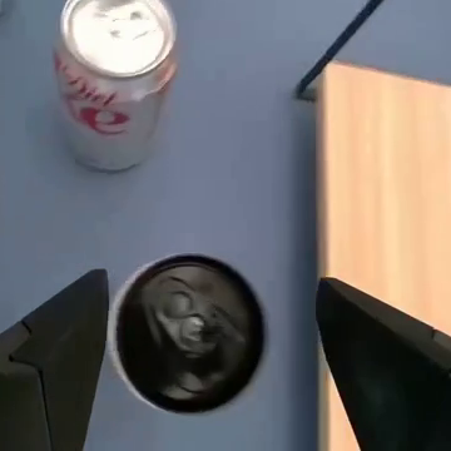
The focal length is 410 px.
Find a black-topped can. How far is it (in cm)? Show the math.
Location: (184, 317)
Edges: (186, 254), (186, 412)
Size in the image = 412 - 254 = 158 px
Actual size ≈ 5.8 cm
Depth = focal length × actual size / size in the image = 410 × 5.8 / 158 = 15.1 cm
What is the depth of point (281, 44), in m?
0.36
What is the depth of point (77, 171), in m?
0.30
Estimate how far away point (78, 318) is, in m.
0.08
